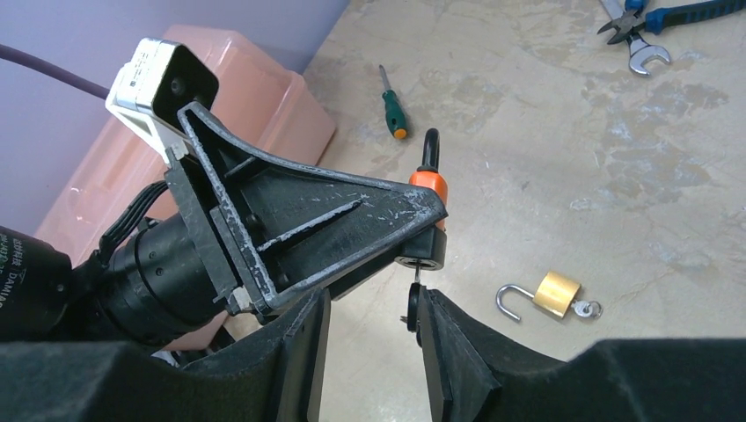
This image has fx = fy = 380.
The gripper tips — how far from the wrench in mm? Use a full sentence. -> Measured at the fingertips, my distance to the wrench is 432 mm.
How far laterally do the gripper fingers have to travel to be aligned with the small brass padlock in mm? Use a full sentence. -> The left/right displacement of the small brass padlock relative to the tool tip is 169 mm right.
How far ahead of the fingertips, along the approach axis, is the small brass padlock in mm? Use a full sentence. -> The axial distance from the jaws to the small brass padlock is 112 mm.
